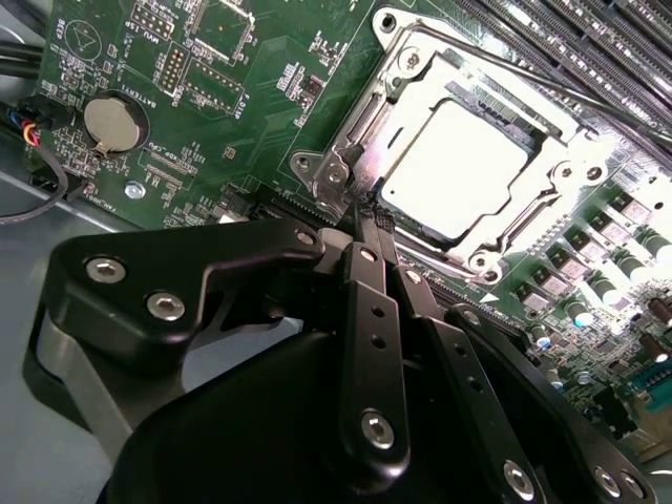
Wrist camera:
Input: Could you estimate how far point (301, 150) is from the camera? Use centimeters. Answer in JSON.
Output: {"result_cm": 15.6}
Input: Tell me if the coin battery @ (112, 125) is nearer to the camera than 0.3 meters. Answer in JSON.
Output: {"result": true}
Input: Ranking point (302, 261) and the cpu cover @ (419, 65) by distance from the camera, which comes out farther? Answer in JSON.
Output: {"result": "cpu cover @ (419, 65)"}
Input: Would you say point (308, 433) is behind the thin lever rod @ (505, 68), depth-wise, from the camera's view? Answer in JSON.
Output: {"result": false}
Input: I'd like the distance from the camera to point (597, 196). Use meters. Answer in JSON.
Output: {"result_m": 0.160}
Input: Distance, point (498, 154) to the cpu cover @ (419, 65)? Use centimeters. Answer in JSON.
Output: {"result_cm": 4.2}
